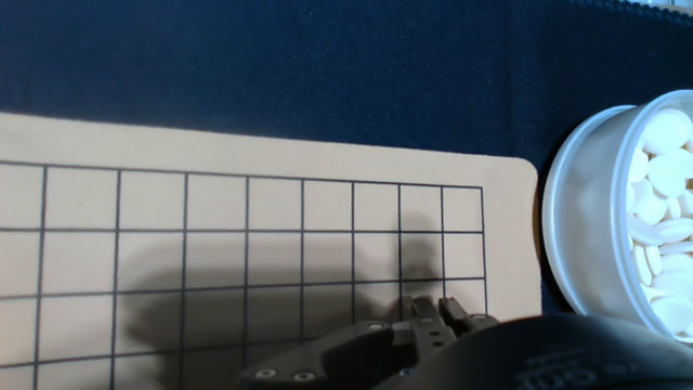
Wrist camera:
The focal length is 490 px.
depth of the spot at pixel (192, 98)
It's about 198 mm away.
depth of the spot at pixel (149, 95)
It's about 192 mm away.
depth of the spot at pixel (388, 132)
It's about 232 mm away.
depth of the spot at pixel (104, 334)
It's about 178 mm away.
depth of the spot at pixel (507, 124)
It's about 260 mm away.
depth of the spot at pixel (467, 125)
It's about 250 mm away.
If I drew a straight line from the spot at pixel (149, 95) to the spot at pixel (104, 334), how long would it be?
~91 mm
